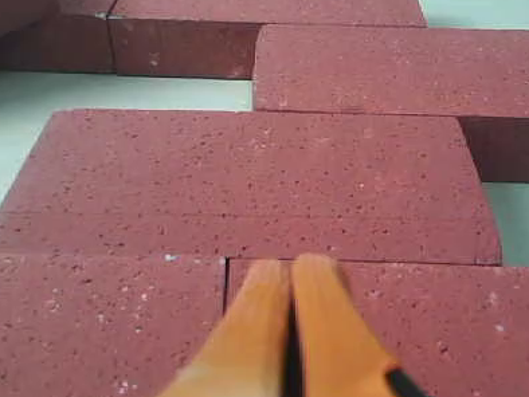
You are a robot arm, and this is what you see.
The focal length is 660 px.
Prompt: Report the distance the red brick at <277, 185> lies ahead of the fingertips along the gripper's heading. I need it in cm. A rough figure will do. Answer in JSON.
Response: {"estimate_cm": 20}

